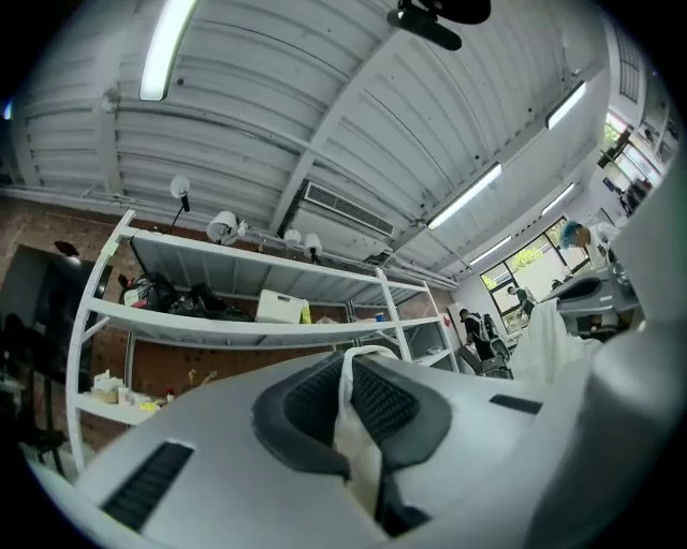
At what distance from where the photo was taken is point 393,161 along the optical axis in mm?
1462

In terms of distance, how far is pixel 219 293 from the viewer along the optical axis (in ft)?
3.687

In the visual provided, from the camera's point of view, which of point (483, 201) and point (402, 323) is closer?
point (402, 323)

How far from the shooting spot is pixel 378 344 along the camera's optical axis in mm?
1889

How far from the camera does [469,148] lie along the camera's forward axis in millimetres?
1325

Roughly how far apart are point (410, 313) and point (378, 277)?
1.628 meters

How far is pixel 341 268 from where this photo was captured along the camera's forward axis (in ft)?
7.436

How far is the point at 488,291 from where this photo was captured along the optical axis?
4.026m

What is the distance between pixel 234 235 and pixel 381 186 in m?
1.597

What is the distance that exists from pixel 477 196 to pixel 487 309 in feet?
12.409

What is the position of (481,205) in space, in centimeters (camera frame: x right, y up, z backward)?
(237.4, 118.7, -216.9)

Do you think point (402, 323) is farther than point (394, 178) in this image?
No

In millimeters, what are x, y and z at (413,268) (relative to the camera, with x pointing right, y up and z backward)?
(1274, 97, -2801)

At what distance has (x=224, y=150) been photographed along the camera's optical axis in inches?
40.27

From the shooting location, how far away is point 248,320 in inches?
29.36

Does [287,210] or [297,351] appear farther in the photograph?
[287,210]

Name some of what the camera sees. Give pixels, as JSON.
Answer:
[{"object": "pinched fabric", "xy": [354, 430]}]

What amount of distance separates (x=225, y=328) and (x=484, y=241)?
14.215 feet
